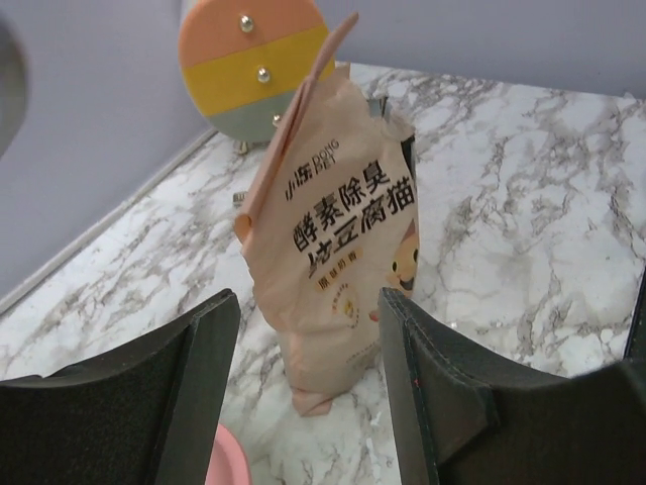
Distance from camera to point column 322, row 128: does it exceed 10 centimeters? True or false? True.
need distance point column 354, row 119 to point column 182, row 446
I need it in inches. They're about 10.3 inches apart.
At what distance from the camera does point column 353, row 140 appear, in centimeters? Maybe 29.9 centimeters.
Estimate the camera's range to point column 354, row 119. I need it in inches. 11.9 inches, roughly.
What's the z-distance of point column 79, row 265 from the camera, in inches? It's roughly 23.9 inches from the lens.
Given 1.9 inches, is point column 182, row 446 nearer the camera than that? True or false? False.
